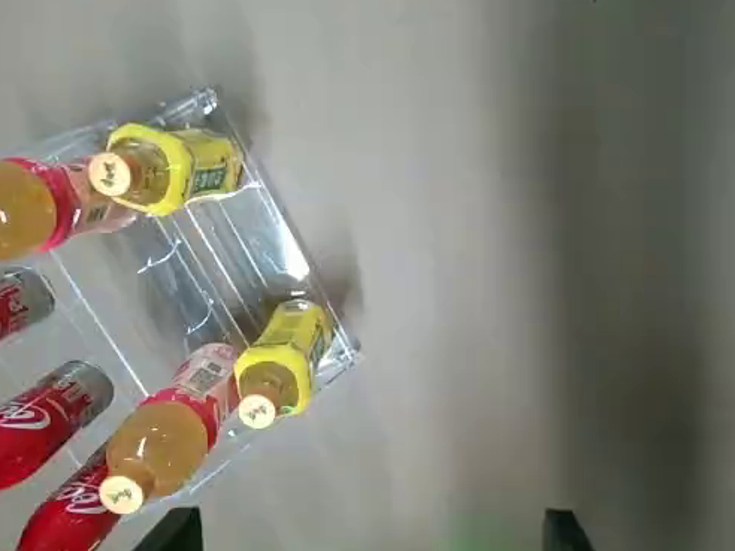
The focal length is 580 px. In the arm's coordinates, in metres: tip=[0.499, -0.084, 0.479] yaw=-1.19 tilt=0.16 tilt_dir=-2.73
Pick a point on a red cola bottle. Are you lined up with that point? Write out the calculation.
Red cola bottle: at (8, 442)
Where the gripper would land: (404, 251)
Error right in the picture ≈ -0.265 m
Error up in the picture ≈ -0.086 m
Picture right, in the arm's axes = (cos(yaw), sin(yaw)) = (cos(-1.19), sin(-1.19)) = (0.372, -0.928)
Picture up, in the arm's axes = (-sin(yaw), cos(yaw)) = (0.928, 0.372)
Move = error right * picture right + error up * picture up = -0.265 * (0.372, -0.928) + (-0.086) * (0.928, 0.372) = (-0.178, 0.214) m
New position = tip + move = (0.499, -0.084) + (-0.178, 0.214) = (0.321, 0.130) m
Length of the move = sqrt((-0.178)^2 + 0.214^2) = 0.278 m
Lined up (within 0.02 m)? 0.278 >= 0.02, so no
